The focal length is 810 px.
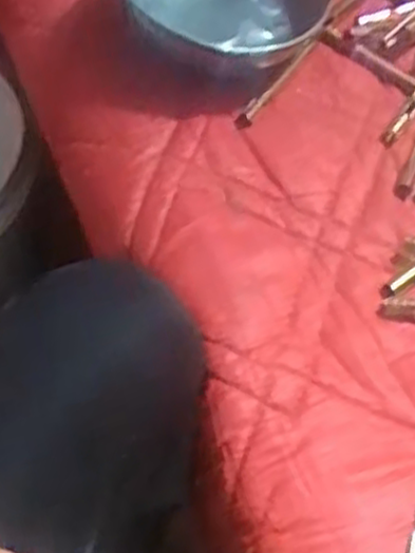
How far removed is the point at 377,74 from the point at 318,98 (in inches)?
1.93

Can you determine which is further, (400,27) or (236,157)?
(400,27)

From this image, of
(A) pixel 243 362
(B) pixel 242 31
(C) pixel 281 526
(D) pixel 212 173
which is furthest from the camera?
(B) pixel 242 31

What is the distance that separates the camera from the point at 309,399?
1.319 ft

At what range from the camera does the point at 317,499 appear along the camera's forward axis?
1.222 ft

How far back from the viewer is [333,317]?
433 mm

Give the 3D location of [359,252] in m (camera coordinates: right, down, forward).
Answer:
(0.086, -0.013, 0.457)

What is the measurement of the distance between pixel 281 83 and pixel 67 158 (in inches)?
5.65

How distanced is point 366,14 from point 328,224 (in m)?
0.17

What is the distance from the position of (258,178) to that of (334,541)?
8.11 inches

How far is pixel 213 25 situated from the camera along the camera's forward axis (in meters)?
0.53

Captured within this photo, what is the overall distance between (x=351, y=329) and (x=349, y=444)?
0.07m

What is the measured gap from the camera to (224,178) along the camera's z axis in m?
0.47

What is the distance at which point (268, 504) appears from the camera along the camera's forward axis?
14.79 inches

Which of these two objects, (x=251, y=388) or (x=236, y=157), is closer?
(x=251, y=388)

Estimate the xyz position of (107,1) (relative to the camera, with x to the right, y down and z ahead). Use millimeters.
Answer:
(-66, -181, 532)

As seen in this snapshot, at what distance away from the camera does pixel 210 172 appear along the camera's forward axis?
0.47 m

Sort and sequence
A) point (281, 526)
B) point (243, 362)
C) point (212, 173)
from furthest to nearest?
1. point (212, 173)
2. point (243, 362)
3. point (281, 526)

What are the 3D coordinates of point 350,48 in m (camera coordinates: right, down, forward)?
(0.095, -0.152, 0.536)

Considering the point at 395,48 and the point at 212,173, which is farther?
the point at 395,48

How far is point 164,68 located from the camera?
48.6 centimetres

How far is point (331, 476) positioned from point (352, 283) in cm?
11.4

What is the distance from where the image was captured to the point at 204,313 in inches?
16.59
